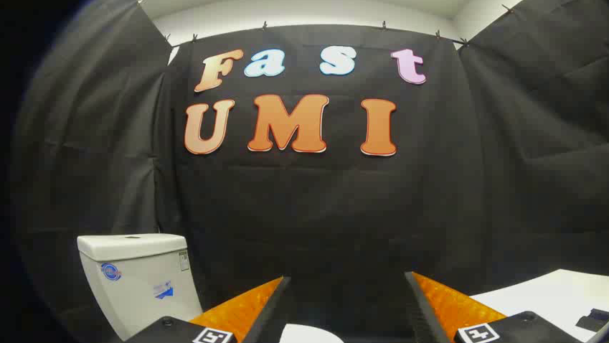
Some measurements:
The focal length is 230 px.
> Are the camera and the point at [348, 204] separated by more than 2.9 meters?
no
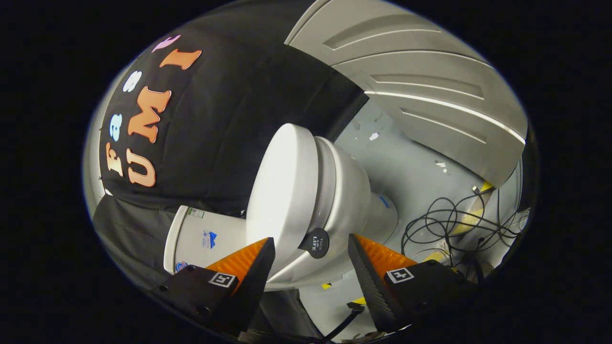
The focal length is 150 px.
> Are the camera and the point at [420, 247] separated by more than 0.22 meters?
yes
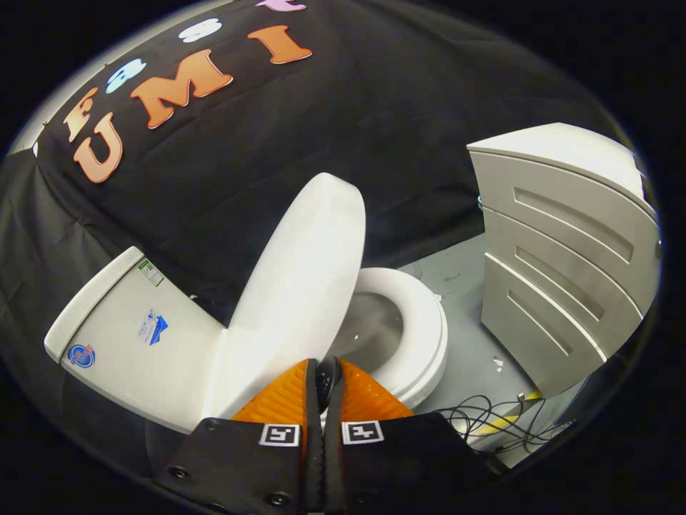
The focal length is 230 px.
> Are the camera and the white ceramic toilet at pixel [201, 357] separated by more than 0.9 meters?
no
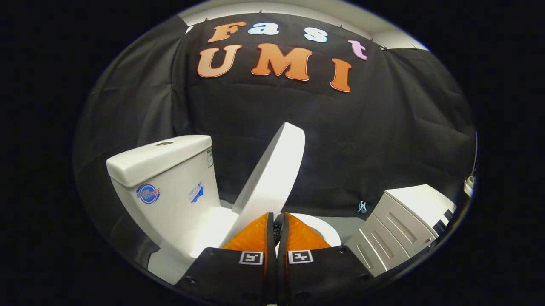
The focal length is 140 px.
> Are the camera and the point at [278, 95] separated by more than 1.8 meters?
no
